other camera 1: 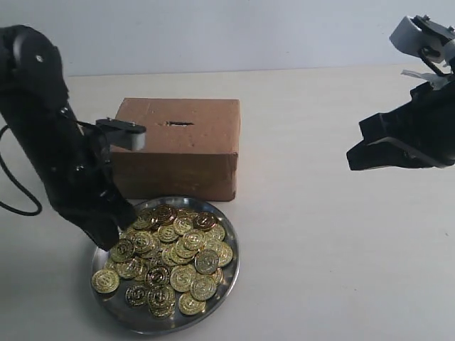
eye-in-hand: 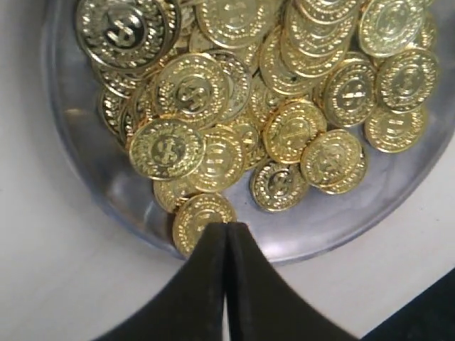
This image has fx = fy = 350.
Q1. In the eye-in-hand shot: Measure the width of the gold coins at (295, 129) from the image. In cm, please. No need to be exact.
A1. 3

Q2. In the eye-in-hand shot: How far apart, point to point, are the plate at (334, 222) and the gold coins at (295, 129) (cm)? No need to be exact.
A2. 7

